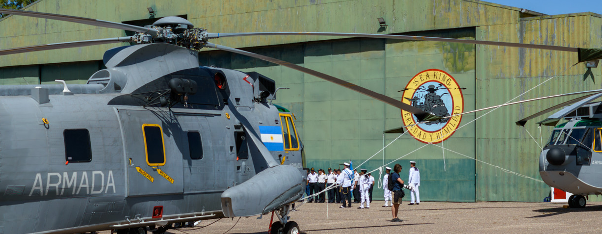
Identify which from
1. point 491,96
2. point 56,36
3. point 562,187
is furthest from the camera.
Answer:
point 56,36

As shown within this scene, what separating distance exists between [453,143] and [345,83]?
18.1m

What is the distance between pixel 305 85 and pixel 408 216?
42.6ft

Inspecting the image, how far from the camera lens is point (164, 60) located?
12.9 metres

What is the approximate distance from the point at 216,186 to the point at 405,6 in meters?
18.7

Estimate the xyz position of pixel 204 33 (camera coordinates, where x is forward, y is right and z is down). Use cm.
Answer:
(1316, -178, -155)

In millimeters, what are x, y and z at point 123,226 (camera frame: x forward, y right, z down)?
(12162, -2971, 1850)

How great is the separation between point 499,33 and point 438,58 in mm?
2934

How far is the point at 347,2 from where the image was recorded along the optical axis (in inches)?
1230

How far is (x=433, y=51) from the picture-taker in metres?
29.8

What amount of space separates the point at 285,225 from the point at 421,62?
17.5 meters

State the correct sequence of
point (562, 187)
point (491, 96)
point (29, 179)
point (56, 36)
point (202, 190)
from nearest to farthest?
1. point (29, 179)
2. point (202, 190)
3. point (562, 187)
4. point (491, 96)
5. point (56, 36)

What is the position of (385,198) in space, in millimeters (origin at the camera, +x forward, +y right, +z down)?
(27091, 3286, 3148)

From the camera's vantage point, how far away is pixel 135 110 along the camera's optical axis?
1236 centimetres

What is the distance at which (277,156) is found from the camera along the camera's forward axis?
14.6 meters

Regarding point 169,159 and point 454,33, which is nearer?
point 169,159

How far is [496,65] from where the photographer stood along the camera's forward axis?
28.0 meters

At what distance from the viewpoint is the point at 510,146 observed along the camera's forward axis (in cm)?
2789

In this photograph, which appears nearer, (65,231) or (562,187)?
(65,231)

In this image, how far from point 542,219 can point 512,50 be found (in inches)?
424

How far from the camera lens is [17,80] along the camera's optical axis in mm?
41146

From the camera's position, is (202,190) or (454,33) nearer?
(202,190)

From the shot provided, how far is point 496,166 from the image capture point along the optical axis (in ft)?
92.9
